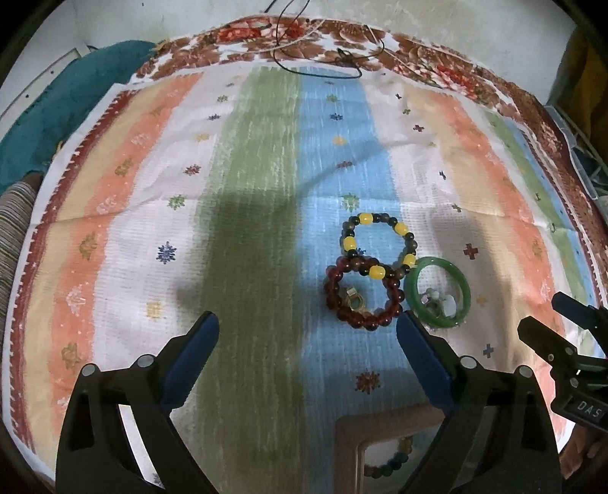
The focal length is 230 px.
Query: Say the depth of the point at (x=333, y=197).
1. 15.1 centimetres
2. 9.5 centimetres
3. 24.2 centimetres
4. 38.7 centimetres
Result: 3
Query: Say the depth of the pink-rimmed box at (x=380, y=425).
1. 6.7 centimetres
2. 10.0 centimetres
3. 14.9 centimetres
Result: 3
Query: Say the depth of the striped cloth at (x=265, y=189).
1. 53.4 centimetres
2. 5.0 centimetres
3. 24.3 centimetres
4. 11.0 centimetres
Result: 3
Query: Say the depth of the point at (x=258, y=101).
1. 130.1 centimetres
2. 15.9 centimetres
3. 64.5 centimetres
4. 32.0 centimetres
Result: 4
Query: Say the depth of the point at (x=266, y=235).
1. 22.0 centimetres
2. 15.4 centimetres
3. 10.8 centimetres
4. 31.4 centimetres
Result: 1
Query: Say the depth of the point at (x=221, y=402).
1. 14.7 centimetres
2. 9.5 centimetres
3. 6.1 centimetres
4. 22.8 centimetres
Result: 1
